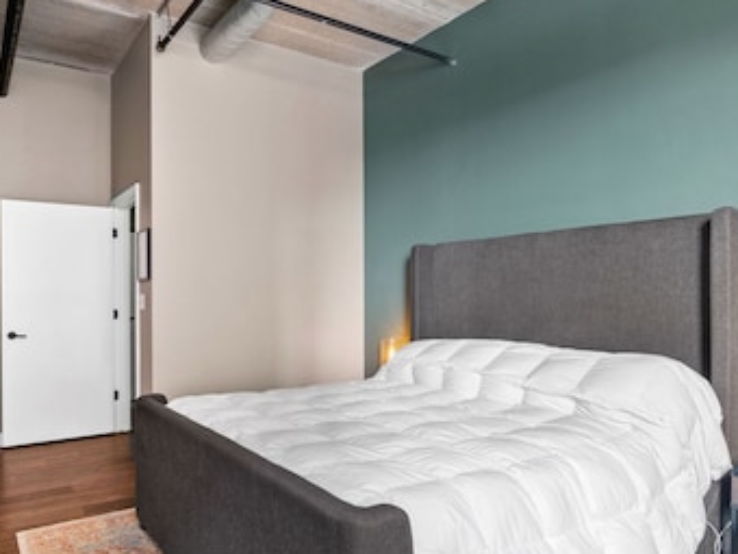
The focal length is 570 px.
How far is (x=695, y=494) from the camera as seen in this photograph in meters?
2.19

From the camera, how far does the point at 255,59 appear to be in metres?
4.60

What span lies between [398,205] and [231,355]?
71.1 inches

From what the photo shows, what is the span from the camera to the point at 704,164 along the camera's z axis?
2838 millimetres

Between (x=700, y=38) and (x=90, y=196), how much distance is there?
4.67m

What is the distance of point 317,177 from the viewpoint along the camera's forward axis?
16.1 feet

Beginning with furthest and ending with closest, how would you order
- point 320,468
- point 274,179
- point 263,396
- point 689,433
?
point 274,179 → point 263,396 → point 689,433 → point 320,468

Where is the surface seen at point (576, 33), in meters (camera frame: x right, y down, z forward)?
(1.18, -1.39, 3.42)

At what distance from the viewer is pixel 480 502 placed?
1.56m

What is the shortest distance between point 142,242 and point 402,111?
231cm

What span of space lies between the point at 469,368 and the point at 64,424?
3586 millimetres

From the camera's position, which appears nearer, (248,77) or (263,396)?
(263,396)

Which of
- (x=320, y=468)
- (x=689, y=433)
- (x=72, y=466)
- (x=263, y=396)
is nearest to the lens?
(x=320, y=468)

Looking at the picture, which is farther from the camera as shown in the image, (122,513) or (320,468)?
(122,513)

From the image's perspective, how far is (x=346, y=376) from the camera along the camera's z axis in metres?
4.95

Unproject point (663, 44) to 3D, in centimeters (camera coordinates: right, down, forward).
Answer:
(148, -116, 302)

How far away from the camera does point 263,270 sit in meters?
4.54

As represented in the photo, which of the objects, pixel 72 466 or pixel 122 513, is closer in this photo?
pixel 122 513

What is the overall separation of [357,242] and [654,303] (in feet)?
8.93

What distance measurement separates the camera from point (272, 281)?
180 inches

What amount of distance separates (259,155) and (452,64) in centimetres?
161

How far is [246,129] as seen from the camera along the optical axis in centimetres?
449

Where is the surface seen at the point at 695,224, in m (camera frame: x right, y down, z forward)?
(1.51, -0.23, 2.72)
